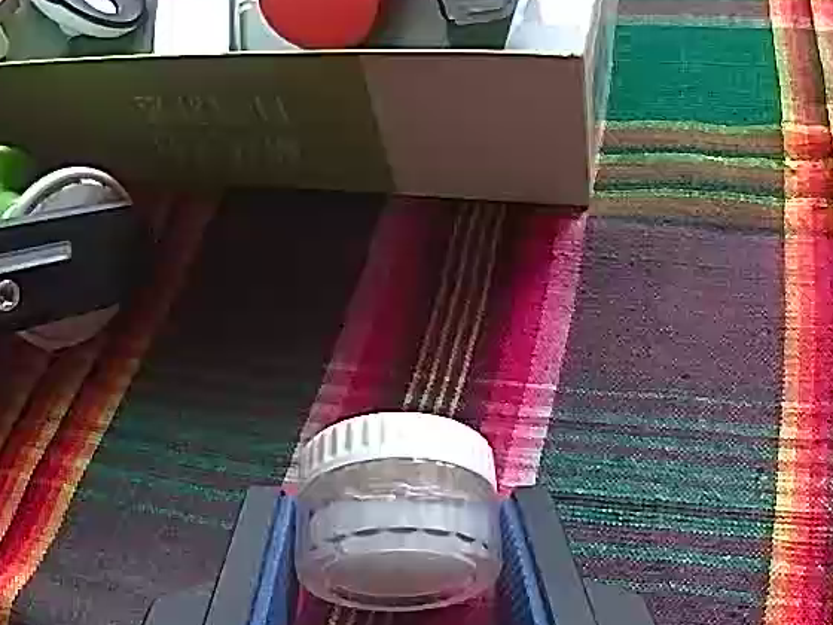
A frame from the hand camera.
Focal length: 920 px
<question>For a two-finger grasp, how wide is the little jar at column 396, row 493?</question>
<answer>26 millimetres</answer>
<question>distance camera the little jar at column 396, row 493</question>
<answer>113 millimetres</answer>
